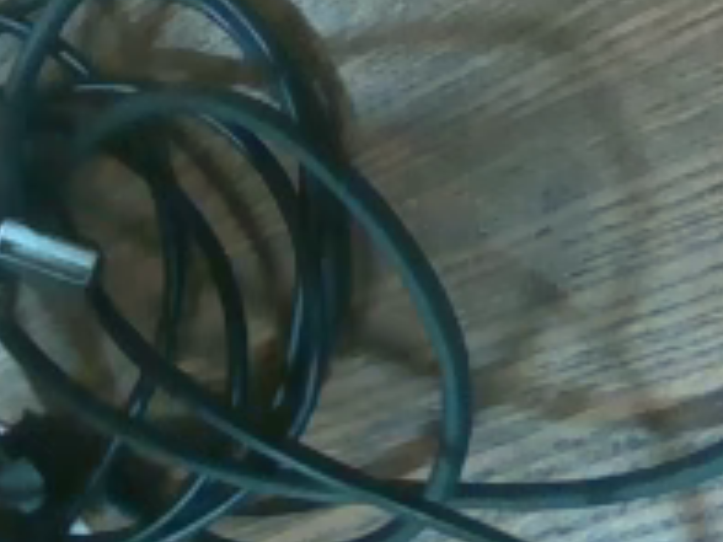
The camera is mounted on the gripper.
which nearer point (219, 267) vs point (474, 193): point (474, 193)
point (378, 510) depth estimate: 20.6 cm
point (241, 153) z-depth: 19.8 cm
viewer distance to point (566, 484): 18.4 cm
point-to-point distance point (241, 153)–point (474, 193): 4.2 cm
